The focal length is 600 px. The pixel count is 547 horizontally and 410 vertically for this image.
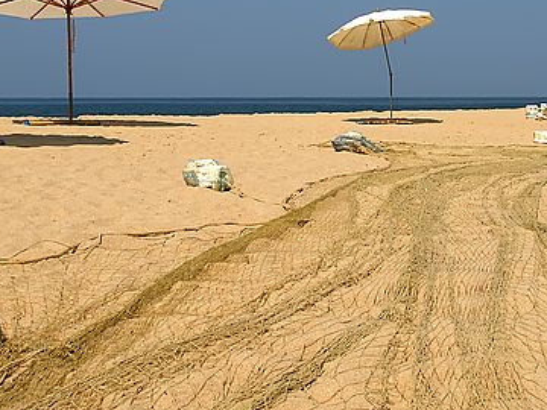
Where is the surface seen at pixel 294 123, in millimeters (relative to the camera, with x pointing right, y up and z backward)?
(642, 2196, -16092)

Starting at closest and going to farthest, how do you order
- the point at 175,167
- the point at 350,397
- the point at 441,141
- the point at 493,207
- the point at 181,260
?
the point at 350,397 < the point at 181,260 < the point at 493,207 < the point at 175,167 < the point at 441,141

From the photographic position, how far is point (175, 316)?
341 centimetres

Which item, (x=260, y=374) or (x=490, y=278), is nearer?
(x=260, y=374)

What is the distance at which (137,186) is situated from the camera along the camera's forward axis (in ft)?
20.5

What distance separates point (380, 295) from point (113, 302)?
150cm

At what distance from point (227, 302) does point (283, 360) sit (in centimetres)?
76

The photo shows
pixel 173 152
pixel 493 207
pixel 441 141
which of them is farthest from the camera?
pixel 441 141

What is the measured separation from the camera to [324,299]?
3.51 meters

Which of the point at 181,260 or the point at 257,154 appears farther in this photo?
the point at 257,154

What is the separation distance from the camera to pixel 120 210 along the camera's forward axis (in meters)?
5.34

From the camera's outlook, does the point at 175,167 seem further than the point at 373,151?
No

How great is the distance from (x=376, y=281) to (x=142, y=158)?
4989 mm

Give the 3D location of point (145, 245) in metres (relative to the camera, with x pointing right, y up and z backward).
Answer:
(-0.86, -0.27, -4.49)

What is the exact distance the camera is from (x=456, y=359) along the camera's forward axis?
2.75 metres

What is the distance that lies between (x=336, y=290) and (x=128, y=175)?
149 inches

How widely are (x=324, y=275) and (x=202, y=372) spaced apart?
1269mm

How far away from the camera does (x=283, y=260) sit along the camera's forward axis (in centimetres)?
419

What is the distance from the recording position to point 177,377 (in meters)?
2.80

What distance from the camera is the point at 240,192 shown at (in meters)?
6.24

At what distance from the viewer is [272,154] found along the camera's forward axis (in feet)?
29.7

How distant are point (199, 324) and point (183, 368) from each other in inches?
17.9

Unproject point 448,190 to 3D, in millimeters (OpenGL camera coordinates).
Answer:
(1921, 156, -6271)
